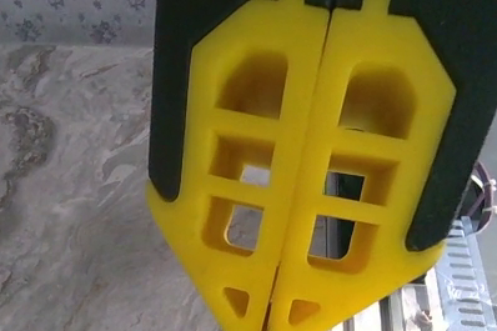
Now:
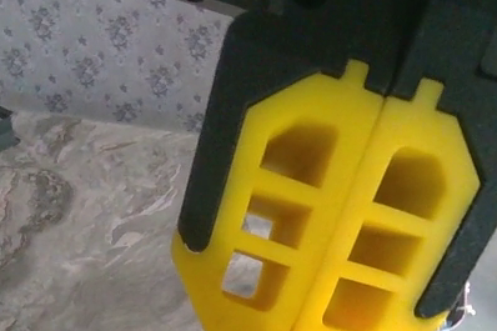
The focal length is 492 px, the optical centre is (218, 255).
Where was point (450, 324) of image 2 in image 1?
[476, 227]
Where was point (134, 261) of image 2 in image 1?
[128, 196]
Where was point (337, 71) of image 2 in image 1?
moved
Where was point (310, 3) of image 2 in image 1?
moved
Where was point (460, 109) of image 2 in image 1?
moved
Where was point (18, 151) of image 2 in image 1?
out of view
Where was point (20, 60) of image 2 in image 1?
out of view
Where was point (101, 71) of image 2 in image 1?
out of view
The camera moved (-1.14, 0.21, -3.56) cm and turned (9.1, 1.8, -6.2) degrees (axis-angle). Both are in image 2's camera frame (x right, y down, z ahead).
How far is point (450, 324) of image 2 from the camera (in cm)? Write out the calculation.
Same point in image 1: (476, 227)
Lens distortion: small
With the camera's turn undone = (476, 227) rotated by (-9.1, -1.8, 6.2) degrees = (456, 332)
Parallax in y = 332 − 324 = 8 px, too small to triangulate
Estimated depth ≈ 47.2 cm
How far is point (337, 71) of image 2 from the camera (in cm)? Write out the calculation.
Same point in image 1: it moved, so can't triangulate
Estimated depth ≈ 7.3 cm
